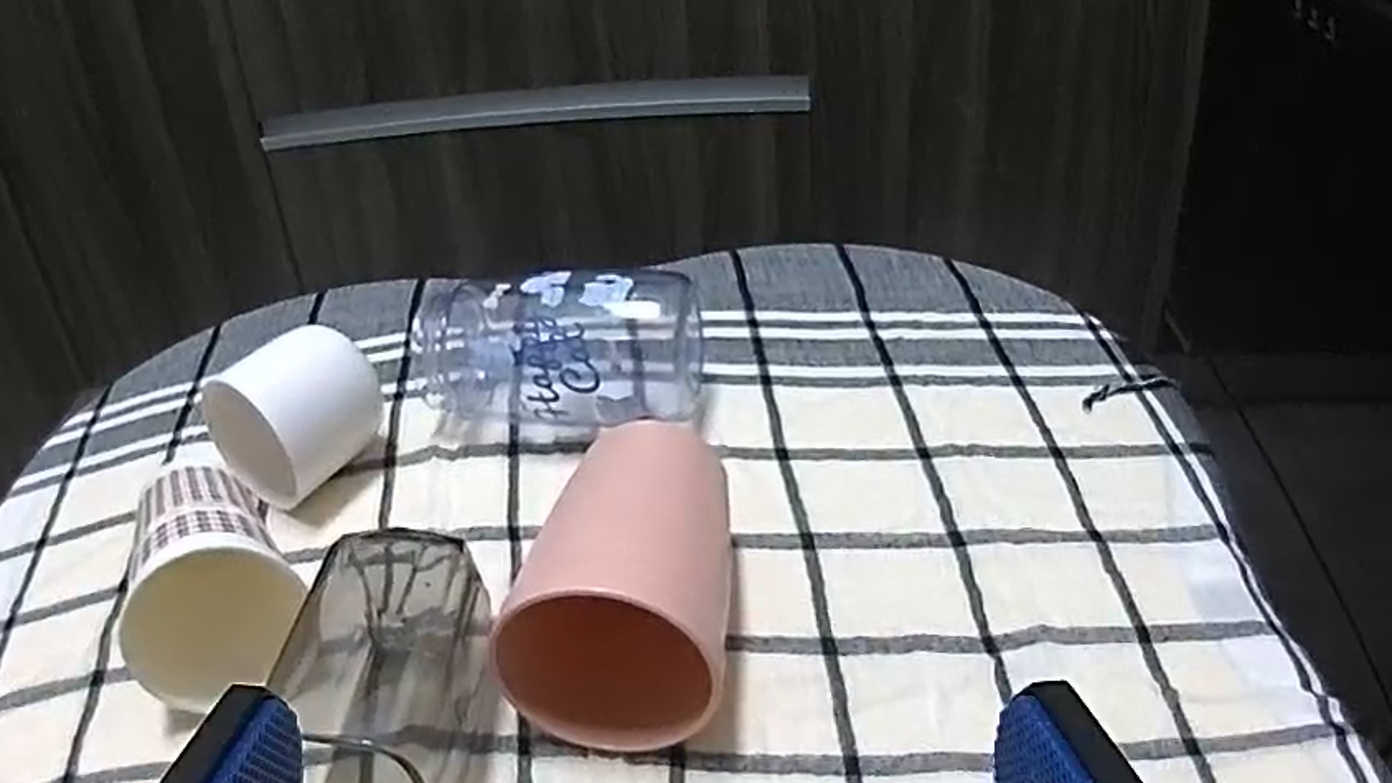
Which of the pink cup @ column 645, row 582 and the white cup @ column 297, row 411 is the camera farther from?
white cup
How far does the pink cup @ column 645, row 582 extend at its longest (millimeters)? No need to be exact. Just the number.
118
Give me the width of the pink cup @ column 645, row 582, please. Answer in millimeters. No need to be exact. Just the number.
68
